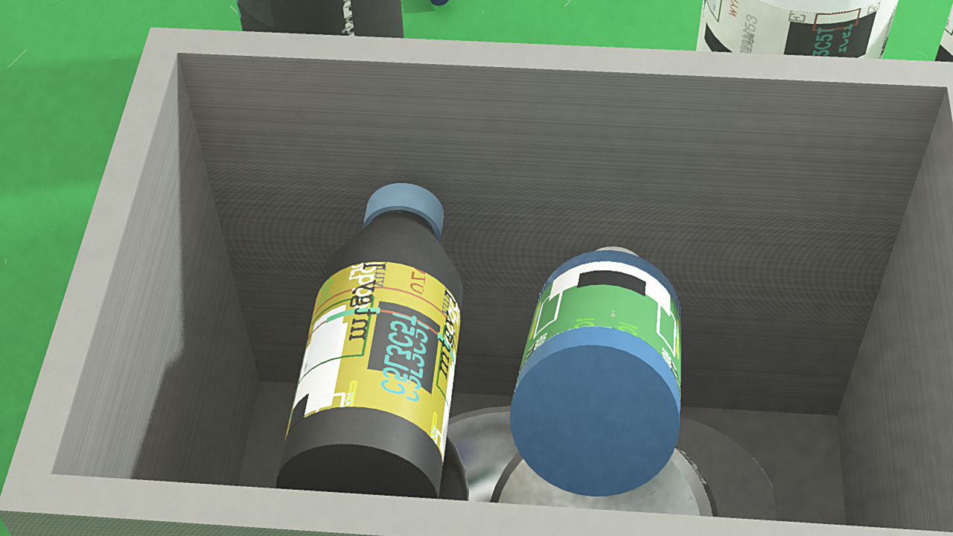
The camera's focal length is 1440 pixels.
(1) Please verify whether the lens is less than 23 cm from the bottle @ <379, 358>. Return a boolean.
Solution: false
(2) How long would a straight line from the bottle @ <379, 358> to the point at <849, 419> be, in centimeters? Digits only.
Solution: 26.9
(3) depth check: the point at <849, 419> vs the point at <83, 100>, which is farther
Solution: point at <83, 100>
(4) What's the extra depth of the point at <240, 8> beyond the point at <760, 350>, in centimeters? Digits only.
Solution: 10.0
